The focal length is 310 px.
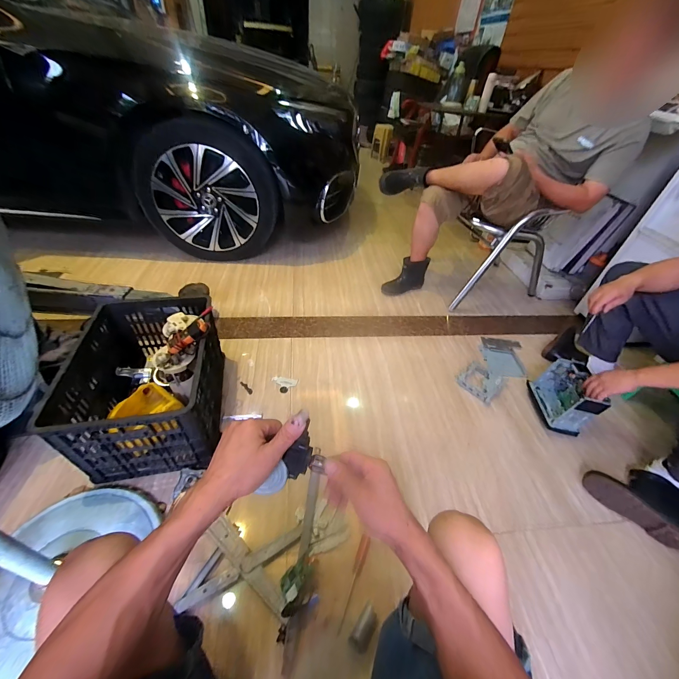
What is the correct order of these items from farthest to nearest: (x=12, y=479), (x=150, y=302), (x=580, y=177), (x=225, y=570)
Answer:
1. (x=580, y=177)
2. (x=150, y=302)
3. (x=12, y=479)
4. (x=225, y=570)

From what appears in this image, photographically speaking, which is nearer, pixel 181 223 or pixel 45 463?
pixel 45 463

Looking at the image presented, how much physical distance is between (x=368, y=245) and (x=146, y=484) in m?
1.694

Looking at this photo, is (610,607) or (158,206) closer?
(610,607)

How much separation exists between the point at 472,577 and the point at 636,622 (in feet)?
2.300

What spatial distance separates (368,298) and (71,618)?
1.403 meters

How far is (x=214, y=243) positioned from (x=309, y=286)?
60.8 centimetres

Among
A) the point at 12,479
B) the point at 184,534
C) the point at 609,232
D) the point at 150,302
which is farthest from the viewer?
the point at 609,232

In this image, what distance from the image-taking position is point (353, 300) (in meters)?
1.547

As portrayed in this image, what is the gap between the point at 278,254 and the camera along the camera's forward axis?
1.883 metres

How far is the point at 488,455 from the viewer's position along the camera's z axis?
982 millimetres

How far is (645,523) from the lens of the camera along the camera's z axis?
82.3 cm

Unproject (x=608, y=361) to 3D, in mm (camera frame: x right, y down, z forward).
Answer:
(1032, 84, 1172)

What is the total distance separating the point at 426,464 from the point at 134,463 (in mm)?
829

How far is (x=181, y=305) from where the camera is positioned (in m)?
1.069

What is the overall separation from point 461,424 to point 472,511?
28.3 centimetres

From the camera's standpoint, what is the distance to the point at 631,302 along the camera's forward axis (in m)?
1.028

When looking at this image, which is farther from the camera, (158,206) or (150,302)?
(158,206)

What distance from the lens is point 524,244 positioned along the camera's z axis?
187.3cm

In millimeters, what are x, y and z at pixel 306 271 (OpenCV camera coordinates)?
(-190, -392, 1749)

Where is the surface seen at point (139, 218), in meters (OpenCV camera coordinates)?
(-1.081, -0.657, 1.658)

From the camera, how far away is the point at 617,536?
0.819 m

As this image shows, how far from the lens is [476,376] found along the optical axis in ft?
3.888
